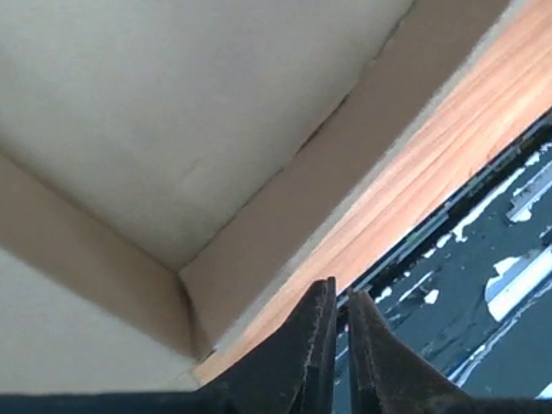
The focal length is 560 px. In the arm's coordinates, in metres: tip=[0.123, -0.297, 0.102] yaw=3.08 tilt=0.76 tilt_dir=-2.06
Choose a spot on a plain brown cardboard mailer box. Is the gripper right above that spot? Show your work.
Plain brown cardboard mailer box: pixel (29, 239)
Where the gripper would land: (300, 260)
Error right in the image ≈ -0.081 m
Error up in the image ≈ 0.008 m
Image right, in the arm's axes = (cos(yaw), sin(yaw)) = (cos(3.08), sin(3.08)) = (-0.998, 0.062)
Image up, in the arm's axes = (-sin(yaw), cos(yaw)) = (-0.062, -0.998)
Move = error right * image right + error up * image up = -0.081 * (-0.998, 0.062) + 0.008 * (-0.062, -0.998) = (0.080, -0.013) m
New position = tip + move = (0.123, -0.297) + (0.080, -0.013) = (0.203, -0.310) m
Distance to move = sqrt(0.080^2 + (-0.013)^2) = 0.081 m
Lined up (within 0.02 m)? 0.081 >= 0.02, so no
